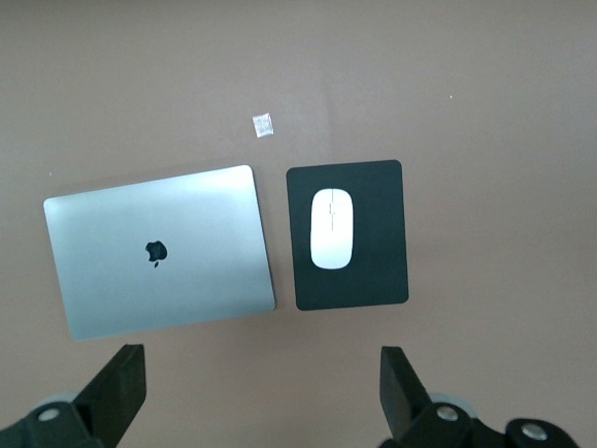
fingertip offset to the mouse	Right by 7.1 centimeters; up by 1.0 centimeters; forward by 40.6 centimeters.
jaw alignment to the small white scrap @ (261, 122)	Left by 2.9 centimeters; up by 14.2 centimeters.
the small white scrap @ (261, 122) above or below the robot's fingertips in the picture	Above.
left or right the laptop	Left.
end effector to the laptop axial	39.9 centimeters.
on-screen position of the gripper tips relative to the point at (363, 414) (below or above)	Above.
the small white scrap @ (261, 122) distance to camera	56.2 centimeters.
